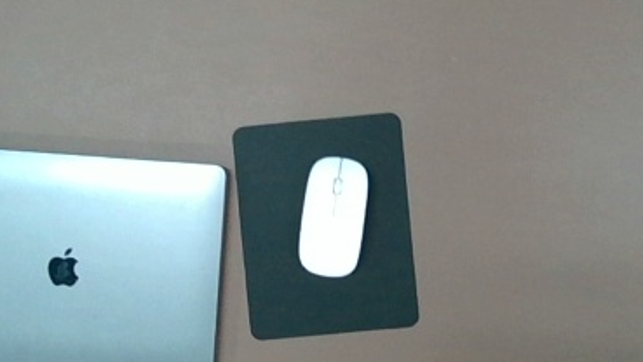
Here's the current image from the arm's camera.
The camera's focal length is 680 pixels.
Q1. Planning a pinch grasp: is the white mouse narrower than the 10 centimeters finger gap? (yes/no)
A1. yes

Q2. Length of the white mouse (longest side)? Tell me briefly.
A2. Estimated 11.3 centimeters.

